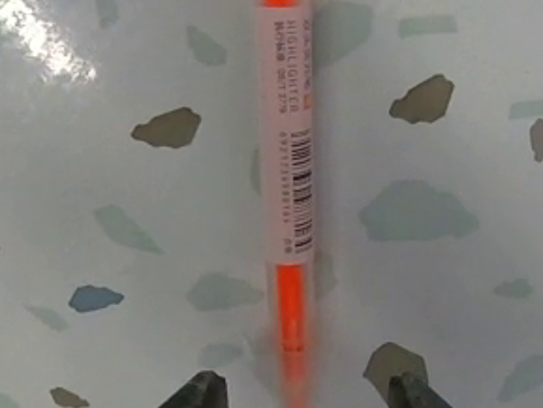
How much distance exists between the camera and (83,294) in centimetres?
15.8

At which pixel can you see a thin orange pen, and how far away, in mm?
(284, 121), 136 mm

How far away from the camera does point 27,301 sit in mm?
158

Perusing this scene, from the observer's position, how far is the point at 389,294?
16.1 cm

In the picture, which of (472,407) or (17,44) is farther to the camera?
(472,407)

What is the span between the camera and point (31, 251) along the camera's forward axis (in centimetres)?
15.3

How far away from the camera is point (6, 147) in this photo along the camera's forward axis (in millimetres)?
144

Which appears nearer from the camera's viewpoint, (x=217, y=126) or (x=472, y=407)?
(x=217, y=126)

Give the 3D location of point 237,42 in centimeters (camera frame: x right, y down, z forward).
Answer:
(-0.6, -2.9, 13.9)

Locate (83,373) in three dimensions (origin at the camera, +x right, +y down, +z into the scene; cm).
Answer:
(-4.2, 3.8, 16.5)

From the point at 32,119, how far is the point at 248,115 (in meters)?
0.040

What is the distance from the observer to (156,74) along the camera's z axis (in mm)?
140

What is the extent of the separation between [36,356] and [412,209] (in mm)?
88

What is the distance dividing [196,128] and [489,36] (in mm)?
57

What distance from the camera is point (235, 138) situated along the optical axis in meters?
0.146

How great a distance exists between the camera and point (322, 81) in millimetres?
142

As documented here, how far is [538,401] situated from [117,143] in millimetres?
116
